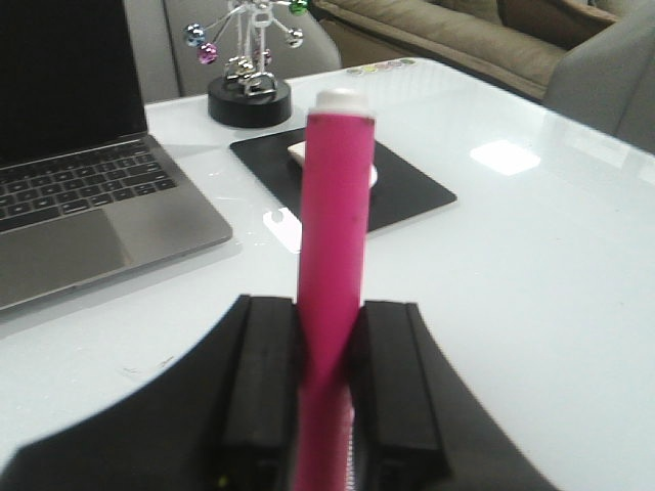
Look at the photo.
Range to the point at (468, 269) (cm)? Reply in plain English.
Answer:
Looking through the camera, the point at (468, 269) is about 42.0 cm away.
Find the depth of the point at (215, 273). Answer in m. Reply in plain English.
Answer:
The estimated depth of the point at (215, 273) from the camera is 0.396 m.
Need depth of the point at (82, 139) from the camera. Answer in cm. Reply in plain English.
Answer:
The estimated depth of the point at (82, 139) from the camera is 51.8 cm.
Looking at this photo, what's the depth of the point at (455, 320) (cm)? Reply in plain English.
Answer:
The point at (455, 320) sits 37.2 cm from the camera.
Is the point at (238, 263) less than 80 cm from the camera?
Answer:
Yes
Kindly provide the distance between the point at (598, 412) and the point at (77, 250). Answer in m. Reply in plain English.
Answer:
The segment joining the point at (598, 412) and the point at (77, 250) has a length of 0.384 m.
